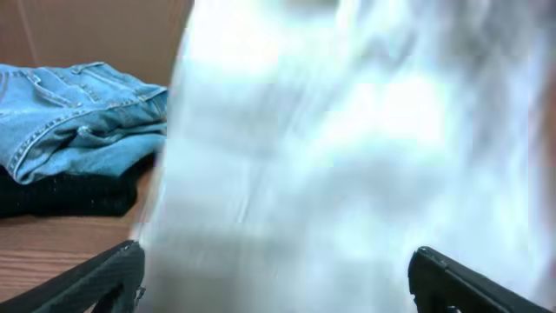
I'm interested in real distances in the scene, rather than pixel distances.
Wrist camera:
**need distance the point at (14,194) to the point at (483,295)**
Approximately 15.7 in

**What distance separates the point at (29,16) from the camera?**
Approximately 20.3 in

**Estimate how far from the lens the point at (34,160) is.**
Approximately 11.4 in

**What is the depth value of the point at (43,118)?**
Approximately 12.1 in

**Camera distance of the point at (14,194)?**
Approximately 11.6 in

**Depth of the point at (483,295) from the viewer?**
Approximately 2.5 in

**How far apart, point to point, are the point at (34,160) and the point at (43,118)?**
Approximately 1.9 in

